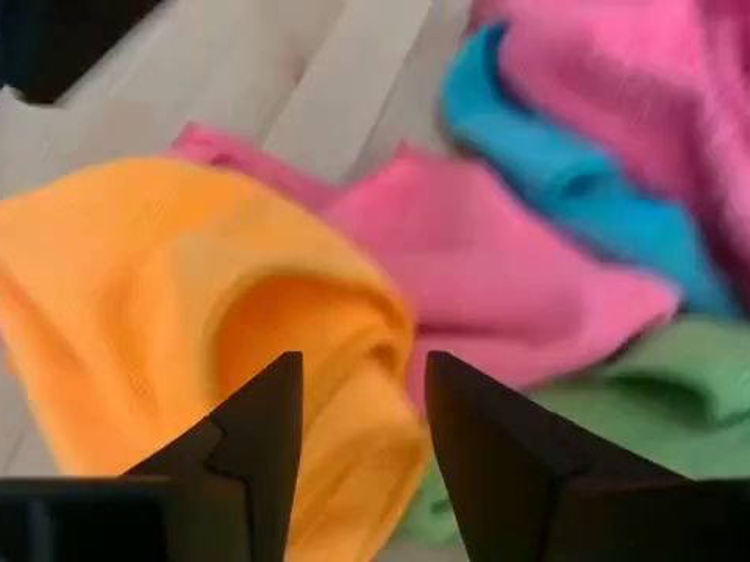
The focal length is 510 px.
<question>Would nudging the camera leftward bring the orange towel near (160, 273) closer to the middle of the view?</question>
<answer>Yes</answer>
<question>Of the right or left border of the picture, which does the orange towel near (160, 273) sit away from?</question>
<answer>Right</answer>
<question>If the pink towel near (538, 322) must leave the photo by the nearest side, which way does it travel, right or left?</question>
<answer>Right</answer>
